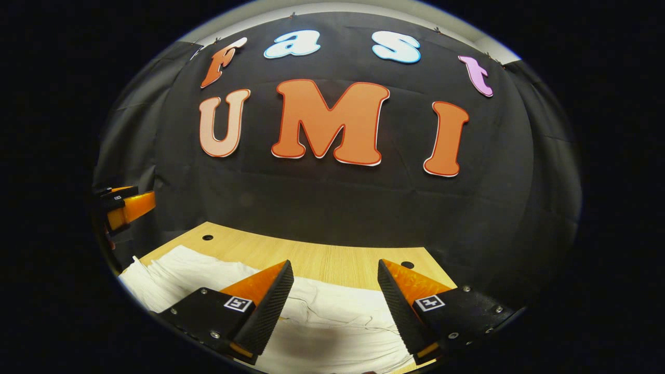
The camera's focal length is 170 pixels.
Operator: Am I right that point [296, 262] is closer to the camera than the black cloth wall located at [332, 203], or not?
[1] Yes
[2] No
Robot: [1]
Operator: Am I right that point [216, 219] is closer to the camera than point [271, 254], or not?
[1] Yes
[2] No
Robot: [2]
Operator: Am I right that point [393, 235] is closer to the camera than point [436, 144], or not?
[1] Yes
[2] No
Robot: [2]
Operator: Am I right that point [319, 309] is closer to the camera than point [358, 87], or not?
[1] No
[2] Yes
Robot: [2]
Operator: Measure the black cloth wall located at [332, 203] to point [358, 87], straight line.
[1] 21cm
[2] 31cm
[3] 69cm
[4] 46cm
Robot: [4]
Operator: Could you work out the distance between point [271, 254] and point [393, 235]?
[1] 27cm
[2] 48cm
[3] 86cm
Robot: [2]
Operator: Give an estimate of the distance between point [296, 262] and point [436, 144].
[1] 67cm
[2] 144cm
Robot: [1]
